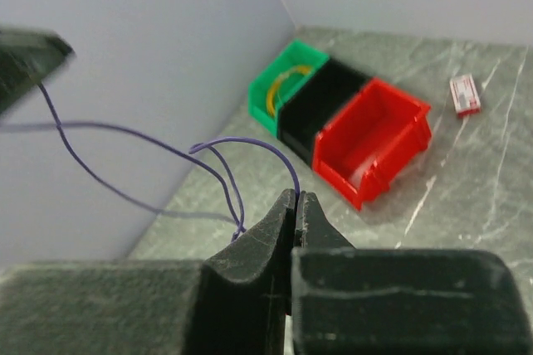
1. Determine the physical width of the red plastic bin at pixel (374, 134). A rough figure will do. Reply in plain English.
Side to side, the width of the red plastic bin at pixel (374, 134) is about 0.18 m.
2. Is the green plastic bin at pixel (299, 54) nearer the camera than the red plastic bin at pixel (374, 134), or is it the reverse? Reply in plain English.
Checking the green plastic bin at pixel (299, 54) against the red plastic bin at pixel (374, 134), the one with less depth is the red plastic bin.
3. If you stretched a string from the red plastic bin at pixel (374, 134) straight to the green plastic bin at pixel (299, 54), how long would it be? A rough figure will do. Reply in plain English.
A straight line from the red plastic bin at pixel (374, 134) to the green plastic bin at pixel (299, 54) would be 0.25 m long.
